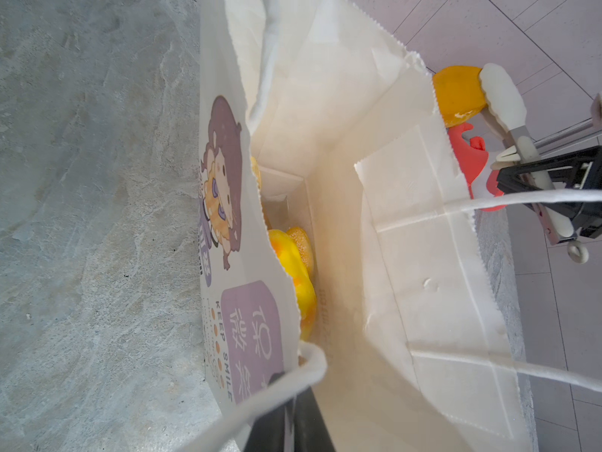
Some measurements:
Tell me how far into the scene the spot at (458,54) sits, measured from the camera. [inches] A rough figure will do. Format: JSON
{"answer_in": 22}
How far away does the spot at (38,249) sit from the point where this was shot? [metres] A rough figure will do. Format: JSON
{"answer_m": 0.25}
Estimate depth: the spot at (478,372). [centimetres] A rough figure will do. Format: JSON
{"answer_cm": 16}
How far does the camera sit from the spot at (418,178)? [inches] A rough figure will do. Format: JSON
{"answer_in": 7}
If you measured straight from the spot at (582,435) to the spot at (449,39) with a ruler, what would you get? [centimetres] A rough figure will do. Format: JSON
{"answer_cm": 87}
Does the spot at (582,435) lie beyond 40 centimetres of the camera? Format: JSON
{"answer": true}
